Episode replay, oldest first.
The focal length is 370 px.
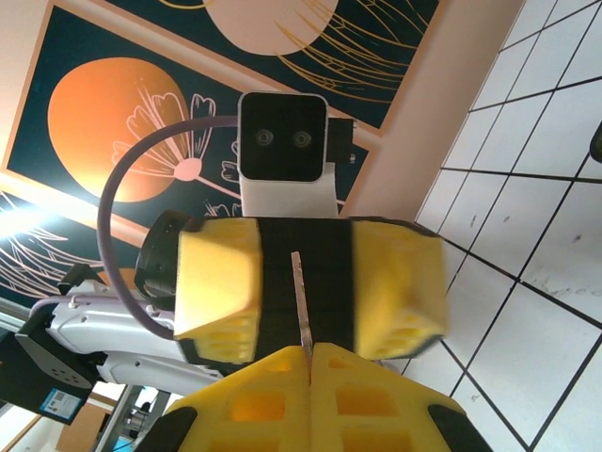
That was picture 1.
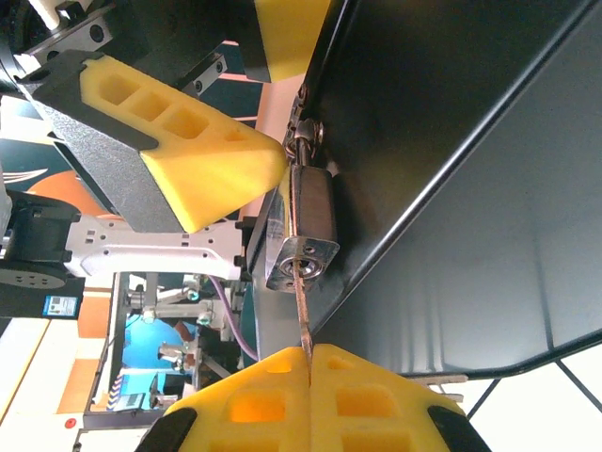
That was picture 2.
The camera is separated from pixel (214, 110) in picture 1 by sixty-seven centimetres.
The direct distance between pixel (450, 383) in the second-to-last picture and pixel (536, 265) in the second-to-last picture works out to fourteen centimetres.
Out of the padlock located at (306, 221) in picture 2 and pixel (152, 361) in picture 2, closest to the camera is the padlock located at (306, 221) in picture 2.
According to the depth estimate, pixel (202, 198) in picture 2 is eleven centimetres from the camera.
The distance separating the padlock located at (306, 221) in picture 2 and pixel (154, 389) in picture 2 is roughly three hundred seventy-five centimetres.
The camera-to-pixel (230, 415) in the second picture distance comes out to seven centimetres.
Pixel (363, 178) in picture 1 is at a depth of seventy centimetres.
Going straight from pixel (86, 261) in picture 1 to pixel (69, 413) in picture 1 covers thirty-five centimetres.
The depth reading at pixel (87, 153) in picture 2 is eleven centimetres.
